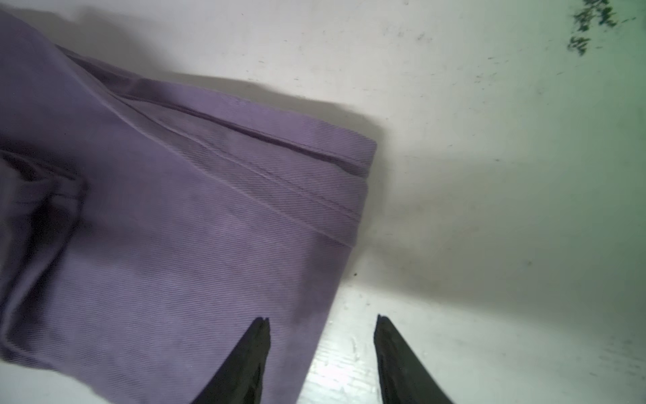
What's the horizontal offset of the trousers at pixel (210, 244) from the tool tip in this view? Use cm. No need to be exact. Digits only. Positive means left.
+7
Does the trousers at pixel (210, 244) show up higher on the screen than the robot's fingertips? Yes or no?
Yes.
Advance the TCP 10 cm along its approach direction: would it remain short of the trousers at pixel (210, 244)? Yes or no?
No.
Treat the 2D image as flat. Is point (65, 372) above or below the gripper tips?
Below.
